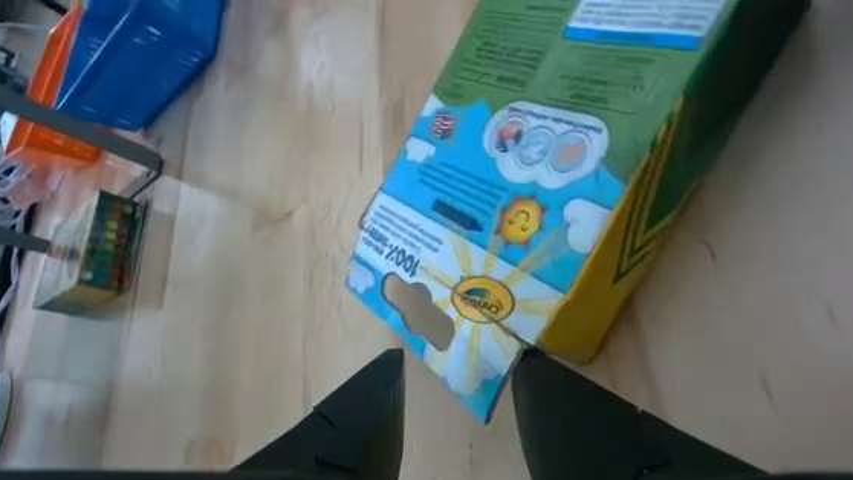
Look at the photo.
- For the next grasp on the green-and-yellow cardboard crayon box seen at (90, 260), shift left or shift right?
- left
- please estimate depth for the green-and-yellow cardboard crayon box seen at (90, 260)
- about 33.2 centimeters
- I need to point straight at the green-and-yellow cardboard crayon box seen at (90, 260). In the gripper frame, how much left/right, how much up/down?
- left by 23.0 centimeters, then down by 4.6 centimeters
